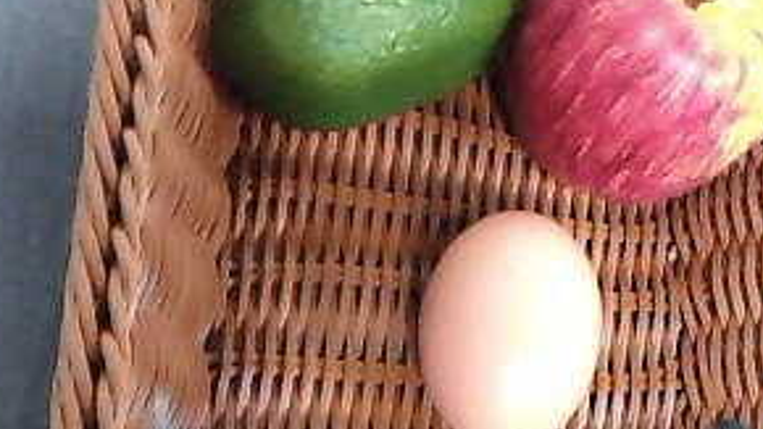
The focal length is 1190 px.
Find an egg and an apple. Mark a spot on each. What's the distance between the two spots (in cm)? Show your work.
Egg: at (509, 330), depth ≈ 27.6 cm
Apple: at (659, 48), depth ≈ 27.9 cm
Difference across the image ≈ 7.4 cm
Depth difference = 27.9 - 27.6 = 0.3 cm
Straight-line distance = √(difference across the image² + depth difference²) = √(7.4² + 0.3²) = 7.4 cm
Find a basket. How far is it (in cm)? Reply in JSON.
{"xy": [243, 309], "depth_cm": 29.3}
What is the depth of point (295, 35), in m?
0.274
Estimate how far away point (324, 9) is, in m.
0.273
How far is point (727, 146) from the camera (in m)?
0.296
